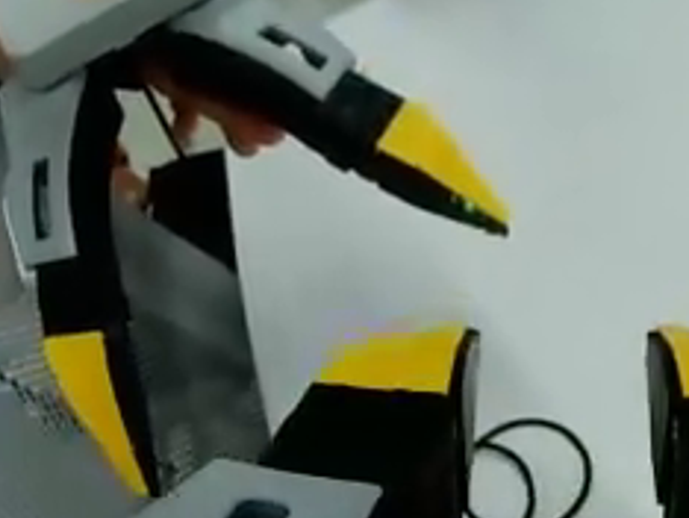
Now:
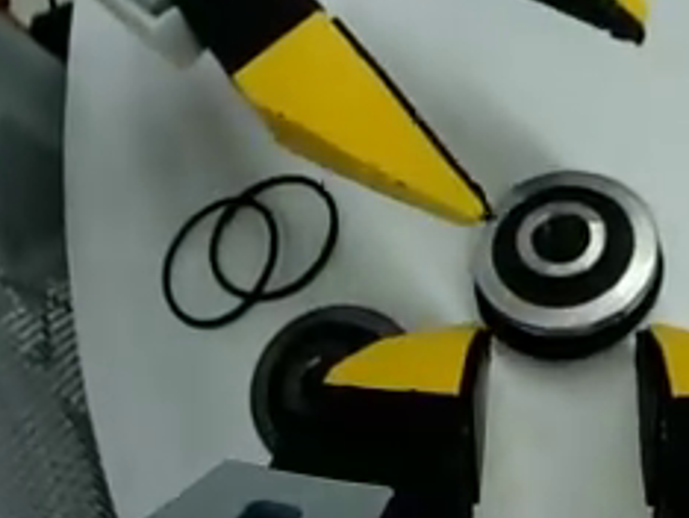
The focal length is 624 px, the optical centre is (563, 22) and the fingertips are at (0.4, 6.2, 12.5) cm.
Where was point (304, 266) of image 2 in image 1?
[563, 507]
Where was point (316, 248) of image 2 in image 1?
[573, 491]
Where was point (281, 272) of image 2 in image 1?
[541, 513]
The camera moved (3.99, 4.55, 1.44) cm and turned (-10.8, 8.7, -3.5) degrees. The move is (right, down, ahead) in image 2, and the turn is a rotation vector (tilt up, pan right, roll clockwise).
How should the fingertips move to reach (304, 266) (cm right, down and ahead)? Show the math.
Match in image 1: (563, 507)
Lens distortion: too large to triangulate
Estimated depth ≈ 15.0 cm
Right of the camera ≈ -7.0 cm
Down from the camera ≈ 6.6 cm
Offset = (right, down, depth) - fingertips = (-7.0, 6.6, 15.0) - (0.4, 6.2, 12.5) = (-7.4, 0.4, 2.5) cm
Between the fingers? no
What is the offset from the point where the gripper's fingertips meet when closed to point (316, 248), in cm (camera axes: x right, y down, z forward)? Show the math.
Match in image 1: (573, 491)
Lens distortion: too large to triangulate
Estimated depth ≈ 15.5 cm
Right of the camera ≈ -6.8 cm
Down from the camera ≈ 6.2 cm
Offset = (right, down, depth) - fingertips = (-6.8, 6.2, 15.5) - (0.4, 6.2, 12.5) = (-7.2, 0.0, 3.0) cm
Between the fingers? no
